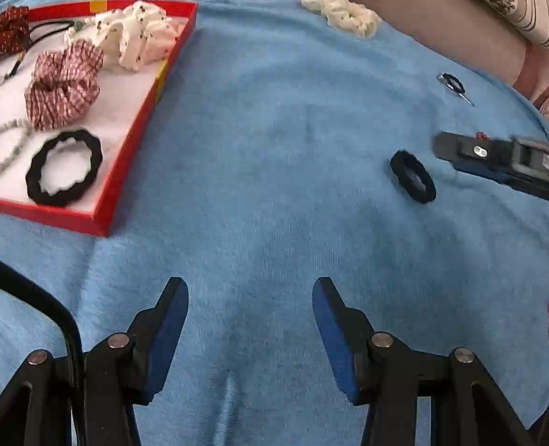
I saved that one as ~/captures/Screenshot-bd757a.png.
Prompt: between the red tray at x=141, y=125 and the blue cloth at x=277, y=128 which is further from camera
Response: The blue cloth

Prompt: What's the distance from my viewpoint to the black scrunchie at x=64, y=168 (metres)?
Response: Approx. 0.152 metres

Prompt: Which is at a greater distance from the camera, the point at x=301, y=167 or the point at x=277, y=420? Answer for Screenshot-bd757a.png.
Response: The point at x=301, y=167

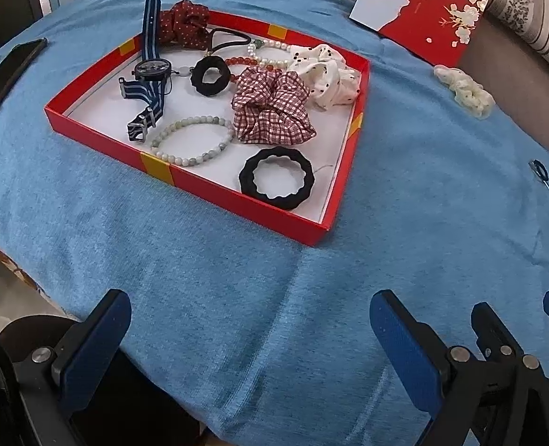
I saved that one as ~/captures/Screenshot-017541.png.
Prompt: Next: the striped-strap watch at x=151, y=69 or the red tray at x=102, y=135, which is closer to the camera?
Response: The red tray

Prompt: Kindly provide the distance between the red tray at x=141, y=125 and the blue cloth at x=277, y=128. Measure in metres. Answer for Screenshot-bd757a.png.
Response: Approx. 0.105 metres

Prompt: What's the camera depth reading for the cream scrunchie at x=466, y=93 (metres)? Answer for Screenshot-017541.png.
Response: Approx. 0.375 metres

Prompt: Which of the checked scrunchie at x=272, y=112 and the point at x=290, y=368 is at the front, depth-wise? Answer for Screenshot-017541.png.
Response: The point at x=290, y=368

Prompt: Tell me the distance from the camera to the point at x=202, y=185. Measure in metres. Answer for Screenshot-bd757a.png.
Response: Approx. 0.181 metres

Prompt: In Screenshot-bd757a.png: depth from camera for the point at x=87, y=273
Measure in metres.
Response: Approx. 0.136 metres

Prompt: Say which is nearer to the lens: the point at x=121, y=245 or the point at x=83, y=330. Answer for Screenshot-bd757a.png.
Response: The point at x=83, y=330

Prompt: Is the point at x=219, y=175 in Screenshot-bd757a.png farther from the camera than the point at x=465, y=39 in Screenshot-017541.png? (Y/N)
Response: N

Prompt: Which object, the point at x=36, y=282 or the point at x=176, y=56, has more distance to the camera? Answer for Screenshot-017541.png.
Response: The point at x=176, y=56

